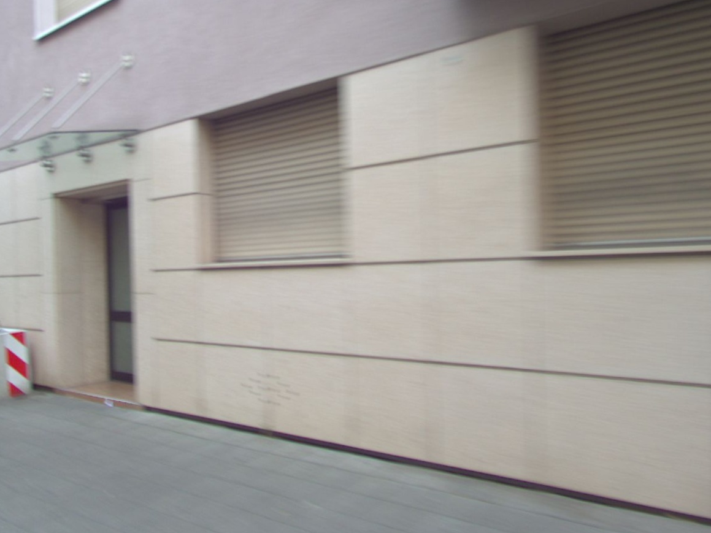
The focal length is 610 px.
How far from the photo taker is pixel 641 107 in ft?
12.5

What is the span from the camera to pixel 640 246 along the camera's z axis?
354 cm

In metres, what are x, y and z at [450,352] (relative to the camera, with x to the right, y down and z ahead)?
(0.60, 0.54, 4.10)

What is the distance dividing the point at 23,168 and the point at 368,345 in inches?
208

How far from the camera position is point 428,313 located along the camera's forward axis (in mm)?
4188

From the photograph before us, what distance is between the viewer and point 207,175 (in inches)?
217

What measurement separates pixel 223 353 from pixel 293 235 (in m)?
1.17

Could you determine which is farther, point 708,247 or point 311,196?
point 311,196

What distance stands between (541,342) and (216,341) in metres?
2.76

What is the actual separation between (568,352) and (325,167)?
225 cm

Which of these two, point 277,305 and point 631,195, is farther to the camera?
point 277,305

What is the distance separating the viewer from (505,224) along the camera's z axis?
154 inches

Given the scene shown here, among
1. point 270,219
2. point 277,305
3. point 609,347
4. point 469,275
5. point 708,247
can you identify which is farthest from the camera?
point 270,219

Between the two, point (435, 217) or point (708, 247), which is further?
point (435, 217)

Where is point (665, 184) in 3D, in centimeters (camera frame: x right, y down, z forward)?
(171, -44, 375)

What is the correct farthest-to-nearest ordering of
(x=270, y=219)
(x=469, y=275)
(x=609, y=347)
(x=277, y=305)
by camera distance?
(x=270, y=219) → (x=277, y=305) → (x=469, y=275) → (x=609, y=347)

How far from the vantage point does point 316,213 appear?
16.3 ft

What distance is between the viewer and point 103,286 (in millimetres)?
7157

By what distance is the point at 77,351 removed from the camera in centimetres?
689

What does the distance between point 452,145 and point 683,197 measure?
1303 millimetres

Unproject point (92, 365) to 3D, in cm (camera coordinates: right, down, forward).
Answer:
(-317, 117, 702)

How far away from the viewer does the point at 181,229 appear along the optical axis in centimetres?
552

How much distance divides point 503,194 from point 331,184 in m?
1.46
